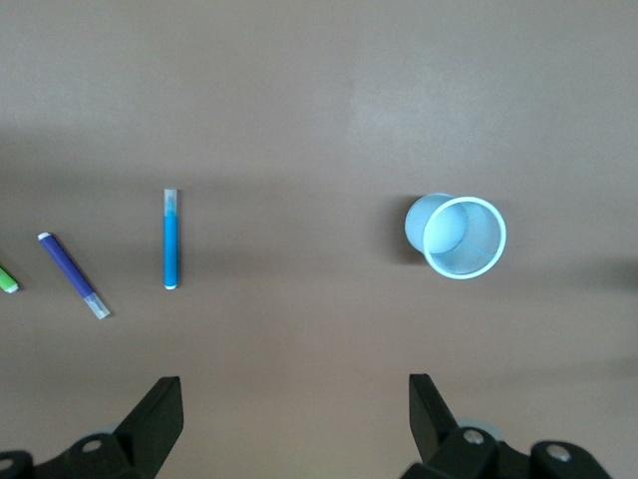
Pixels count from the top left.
Q: Which half of a non-mirrored copy of this photo contains the blue cup at (460, 234), left or right?
A: Right.
Q: If the robot visits the blue marker at (171, 241) first and then the blue cup at (460, 234), which way does it travel between them, right or left?
A: Right.
Q: Holding the blue marker at (171, 241) still, which way must the gripper be shifted, left or right as the camera sees it, to end up at the blue marker at (171, 241)?
A: Left.
